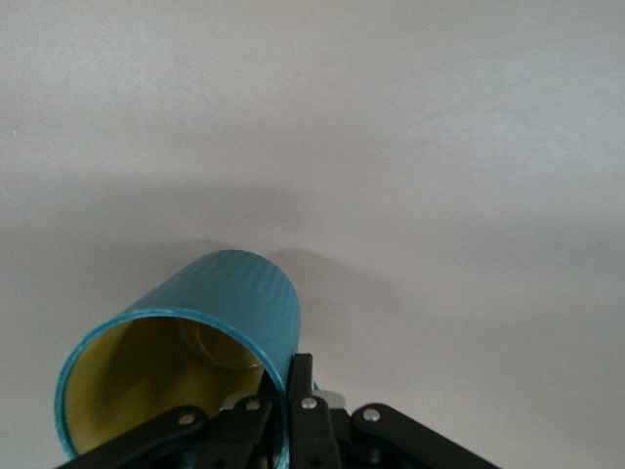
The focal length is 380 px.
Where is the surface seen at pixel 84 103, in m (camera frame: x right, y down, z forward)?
(-0.154, -0.089, 0.251)

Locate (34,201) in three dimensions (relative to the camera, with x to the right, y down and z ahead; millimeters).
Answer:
(-200, -24, 267)

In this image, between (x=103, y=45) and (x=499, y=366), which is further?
(x=499, y=366)

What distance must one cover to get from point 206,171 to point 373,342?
0.17 meters

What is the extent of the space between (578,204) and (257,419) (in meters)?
0.24

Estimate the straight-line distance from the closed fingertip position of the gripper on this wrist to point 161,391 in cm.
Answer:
6.8

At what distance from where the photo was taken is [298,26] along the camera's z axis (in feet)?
0.78

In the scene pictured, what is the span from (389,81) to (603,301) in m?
0.21

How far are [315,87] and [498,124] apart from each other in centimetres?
11.8

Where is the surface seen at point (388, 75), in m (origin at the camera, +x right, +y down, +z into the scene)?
(0.046, -0.101, 0.238)

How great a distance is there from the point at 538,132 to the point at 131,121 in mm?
264

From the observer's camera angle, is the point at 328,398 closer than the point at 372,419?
No

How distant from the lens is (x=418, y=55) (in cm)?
23.4

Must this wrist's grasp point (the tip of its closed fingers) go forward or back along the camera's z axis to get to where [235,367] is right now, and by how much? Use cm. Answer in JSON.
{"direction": "forward", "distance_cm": 5.8}

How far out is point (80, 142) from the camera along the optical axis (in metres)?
0.26

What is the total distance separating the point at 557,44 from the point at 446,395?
0.798 ft

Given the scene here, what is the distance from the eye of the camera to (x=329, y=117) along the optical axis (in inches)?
9.66

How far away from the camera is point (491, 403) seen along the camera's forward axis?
0.27m

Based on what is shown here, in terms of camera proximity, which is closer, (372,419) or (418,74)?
(372,419)

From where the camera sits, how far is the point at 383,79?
23.8 centimetres

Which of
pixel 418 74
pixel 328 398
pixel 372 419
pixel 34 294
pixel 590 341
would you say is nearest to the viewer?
pixel 372 419

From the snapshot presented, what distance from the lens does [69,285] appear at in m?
0.28

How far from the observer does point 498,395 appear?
0.894 ft

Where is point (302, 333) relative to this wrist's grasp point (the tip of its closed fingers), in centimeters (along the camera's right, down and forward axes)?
(0.2, 1.1, 11.1)

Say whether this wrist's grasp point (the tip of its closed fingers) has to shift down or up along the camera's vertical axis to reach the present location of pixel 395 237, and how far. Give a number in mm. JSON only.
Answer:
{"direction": "up", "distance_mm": 58}

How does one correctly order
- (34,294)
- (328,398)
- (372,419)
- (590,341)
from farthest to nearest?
(34,294)
(590,341)
(328,398)
(372,419)

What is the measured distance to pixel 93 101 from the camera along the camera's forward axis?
0.25 metres
